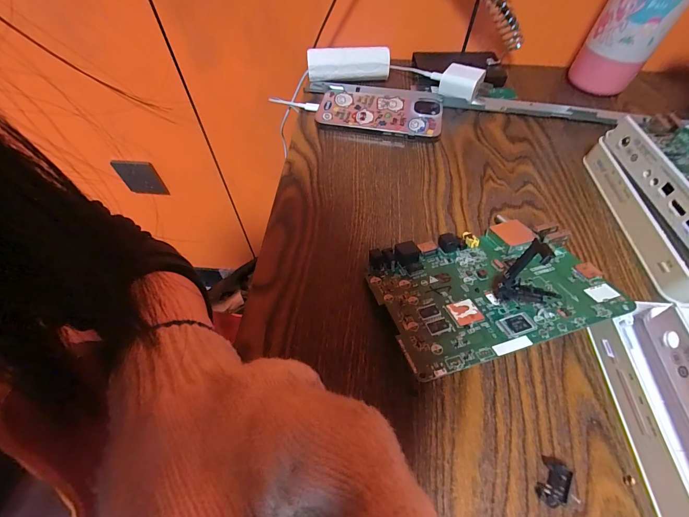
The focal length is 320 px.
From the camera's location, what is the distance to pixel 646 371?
0.21 metres

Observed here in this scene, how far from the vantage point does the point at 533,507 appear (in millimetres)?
178

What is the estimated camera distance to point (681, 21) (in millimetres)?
405

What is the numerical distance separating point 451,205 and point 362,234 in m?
0.09

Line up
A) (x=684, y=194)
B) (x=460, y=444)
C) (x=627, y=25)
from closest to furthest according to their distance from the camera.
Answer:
(x=460, y=444) → (x=684, y=194) → (x=627, y=25)

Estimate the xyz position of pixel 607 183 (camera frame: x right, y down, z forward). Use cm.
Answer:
(25.0, -7.2, 30.0)

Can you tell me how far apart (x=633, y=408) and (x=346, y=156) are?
30.2cm

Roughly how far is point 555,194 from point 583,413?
19.9 centimetres

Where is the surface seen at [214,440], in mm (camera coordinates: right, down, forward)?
(-32, 45, 78)

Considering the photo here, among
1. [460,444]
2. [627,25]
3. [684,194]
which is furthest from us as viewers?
[627,25]

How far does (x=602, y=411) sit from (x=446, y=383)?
0.326 feet

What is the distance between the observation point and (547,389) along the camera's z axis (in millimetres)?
212

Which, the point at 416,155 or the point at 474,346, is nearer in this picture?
the point at 474,346

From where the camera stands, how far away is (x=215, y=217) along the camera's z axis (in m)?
0.75

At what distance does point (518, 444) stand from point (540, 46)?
526mm

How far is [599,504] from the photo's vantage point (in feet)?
0.59

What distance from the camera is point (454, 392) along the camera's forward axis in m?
0.21

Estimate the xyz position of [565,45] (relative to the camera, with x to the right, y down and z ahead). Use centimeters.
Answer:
(31.8, -30.8, 45.4)

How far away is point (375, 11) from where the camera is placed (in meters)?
0.43

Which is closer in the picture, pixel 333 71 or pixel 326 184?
pixel 326 184

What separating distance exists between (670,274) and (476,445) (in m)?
0.20

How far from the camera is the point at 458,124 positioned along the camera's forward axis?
0.37 meters

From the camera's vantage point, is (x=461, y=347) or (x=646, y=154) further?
(x=646, y=154)
